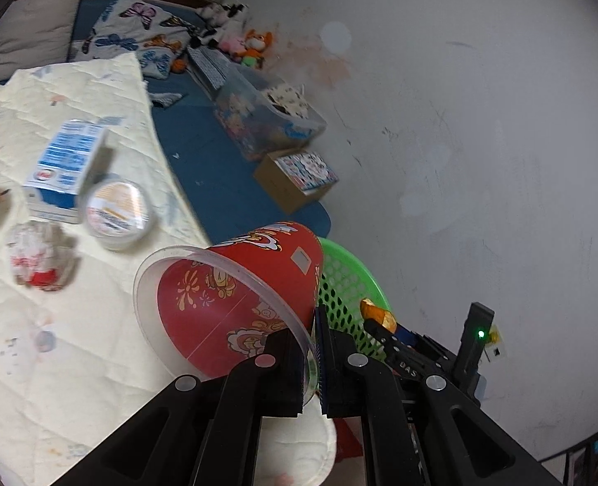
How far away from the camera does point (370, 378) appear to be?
0.218 ft

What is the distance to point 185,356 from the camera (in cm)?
12.0

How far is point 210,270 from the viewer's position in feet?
0.424

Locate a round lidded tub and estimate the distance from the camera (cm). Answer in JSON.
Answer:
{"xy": [117, 210], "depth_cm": 17.7}

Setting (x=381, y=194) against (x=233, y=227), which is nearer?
(x=233, y=227)

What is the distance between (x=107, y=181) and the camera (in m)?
0.176

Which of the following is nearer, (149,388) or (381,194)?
(149,388)

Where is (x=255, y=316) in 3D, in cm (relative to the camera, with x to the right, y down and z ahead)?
(-2.3, 3.9, 13.0)

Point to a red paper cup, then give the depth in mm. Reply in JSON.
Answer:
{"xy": [241, 301], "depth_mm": 131}

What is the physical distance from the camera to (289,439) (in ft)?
0.591

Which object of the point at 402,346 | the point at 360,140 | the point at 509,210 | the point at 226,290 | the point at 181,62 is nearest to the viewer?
the point at 226,290

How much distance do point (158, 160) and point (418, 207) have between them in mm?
840

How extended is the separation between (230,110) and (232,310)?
0.998 m

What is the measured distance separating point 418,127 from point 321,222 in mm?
527

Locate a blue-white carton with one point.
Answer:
[65, 165]

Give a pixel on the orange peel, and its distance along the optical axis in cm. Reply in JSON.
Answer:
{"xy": [377, 318], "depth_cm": 31.7}

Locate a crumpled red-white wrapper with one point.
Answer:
(39, 256)

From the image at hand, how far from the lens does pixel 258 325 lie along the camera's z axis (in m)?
0.130

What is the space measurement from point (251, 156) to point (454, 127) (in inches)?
29.66

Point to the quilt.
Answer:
(80, 339)

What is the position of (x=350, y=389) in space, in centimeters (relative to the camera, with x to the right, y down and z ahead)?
(1.6, 4.5, 6.8)

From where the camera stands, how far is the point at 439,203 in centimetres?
80.0

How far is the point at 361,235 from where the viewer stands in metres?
1.015
